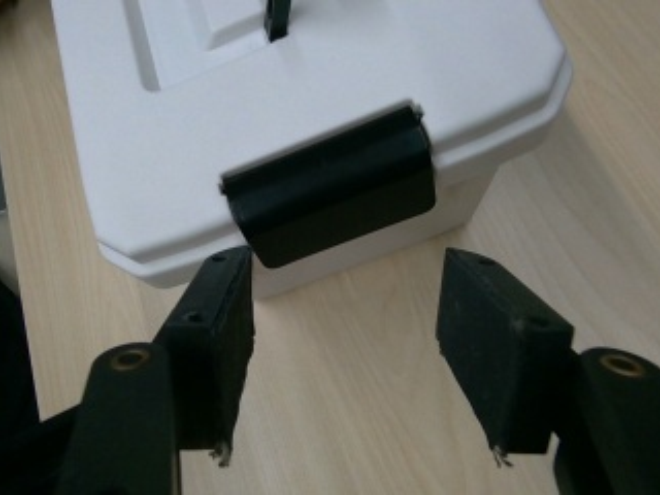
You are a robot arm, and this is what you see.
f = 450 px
Checking the black latch seen at (331, 194) against the point at (194, 419), the one with less depth is the point at (194, 419).
The Euclidean distance from the white storage box seen at (300, 114) to the black latch seen at (331, 194) measures 31 mm.
Along the camera's viewing axis, the white storage box seen at (300, 114) is 154 mm out.
